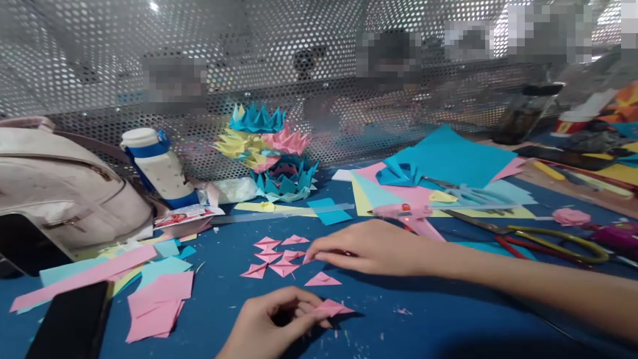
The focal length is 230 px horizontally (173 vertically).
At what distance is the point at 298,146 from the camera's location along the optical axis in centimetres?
47.8

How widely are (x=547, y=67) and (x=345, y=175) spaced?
0.602 metres

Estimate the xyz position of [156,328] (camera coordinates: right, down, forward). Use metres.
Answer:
(-0.202, 0.247, 0.226)

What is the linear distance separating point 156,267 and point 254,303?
0.745ft

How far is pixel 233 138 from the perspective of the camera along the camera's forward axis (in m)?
0.445

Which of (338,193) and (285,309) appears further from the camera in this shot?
(338,193)

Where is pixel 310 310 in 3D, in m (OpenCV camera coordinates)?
(-0.008, 0.191, 0.231)

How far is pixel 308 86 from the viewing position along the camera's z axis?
2.056ft

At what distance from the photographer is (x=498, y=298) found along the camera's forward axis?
0.301m

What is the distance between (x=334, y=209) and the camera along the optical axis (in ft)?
1.555

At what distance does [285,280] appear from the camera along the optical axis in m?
0.310

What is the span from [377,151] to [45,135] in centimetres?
72.7

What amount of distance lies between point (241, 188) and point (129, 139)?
0.795 feet

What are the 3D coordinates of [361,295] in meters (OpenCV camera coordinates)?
(0.057, 0.204, 0.292)

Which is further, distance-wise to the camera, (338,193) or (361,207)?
(338,193)

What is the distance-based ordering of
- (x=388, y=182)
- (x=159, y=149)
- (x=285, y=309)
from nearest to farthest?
(x=285, y=309) → (x=159, y=149) → (x=388, y=182)

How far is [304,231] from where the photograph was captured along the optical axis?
413mm

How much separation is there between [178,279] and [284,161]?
0.368 meters

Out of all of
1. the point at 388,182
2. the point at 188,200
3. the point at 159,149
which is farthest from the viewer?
the point at 388,182

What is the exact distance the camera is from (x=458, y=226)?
43.0cm

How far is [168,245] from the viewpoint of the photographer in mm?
341

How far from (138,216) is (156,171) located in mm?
130
